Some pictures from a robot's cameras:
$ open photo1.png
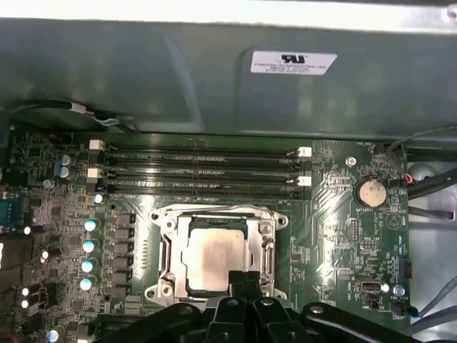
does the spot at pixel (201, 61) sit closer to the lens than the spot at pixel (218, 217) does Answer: Yep
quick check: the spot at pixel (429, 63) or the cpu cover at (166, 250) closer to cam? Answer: The spot at pixel (429, 63) is in front.
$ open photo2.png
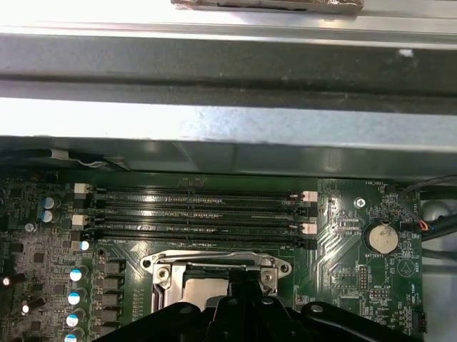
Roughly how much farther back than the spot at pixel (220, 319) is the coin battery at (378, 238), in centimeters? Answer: The coin battery at (378, 238) is farther by 9.0 cm.
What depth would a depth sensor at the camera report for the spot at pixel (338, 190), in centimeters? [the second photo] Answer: 19.8 cm, roughly.
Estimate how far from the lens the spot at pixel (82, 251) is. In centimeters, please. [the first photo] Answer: Roughly 20.7 cm.
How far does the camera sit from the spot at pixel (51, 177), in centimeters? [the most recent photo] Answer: Approximately 19.8 cm.
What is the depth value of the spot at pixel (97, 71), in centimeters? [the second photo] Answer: Approximately 4.9 cm.
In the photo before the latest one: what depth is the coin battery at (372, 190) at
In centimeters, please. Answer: It's about 20.7 cm away.
